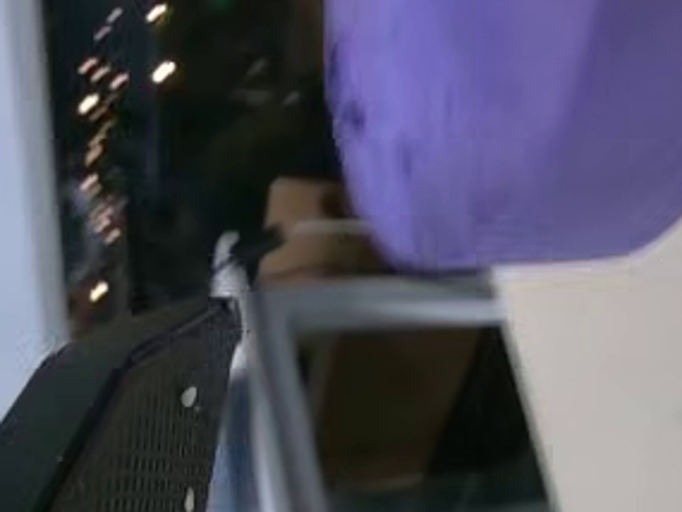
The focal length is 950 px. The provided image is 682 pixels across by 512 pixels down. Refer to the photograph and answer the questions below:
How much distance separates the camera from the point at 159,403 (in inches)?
3.21

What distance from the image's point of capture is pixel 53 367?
0.079m

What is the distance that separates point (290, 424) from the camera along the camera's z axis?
856 millimetres

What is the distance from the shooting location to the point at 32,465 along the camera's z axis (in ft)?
0.224

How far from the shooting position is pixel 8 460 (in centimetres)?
7.0
